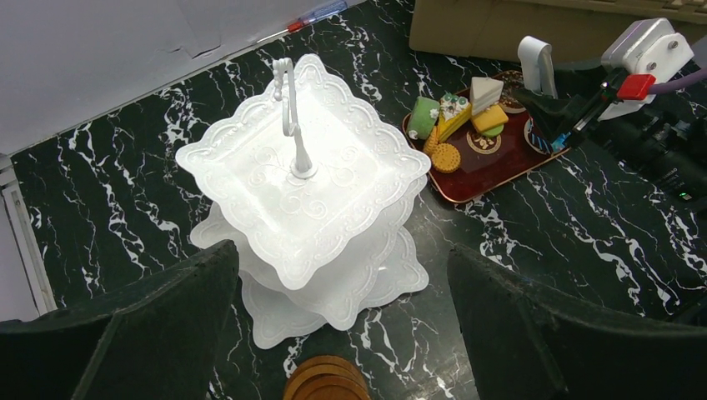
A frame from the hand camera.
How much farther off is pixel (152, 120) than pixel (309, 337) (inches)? approximately 4.1 inches
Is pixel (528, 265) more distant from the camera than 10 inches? yes
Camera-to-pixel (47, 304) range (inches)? approximately 19.7 inches
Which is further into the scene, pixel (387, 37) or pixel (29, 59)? pixel (387, 37)
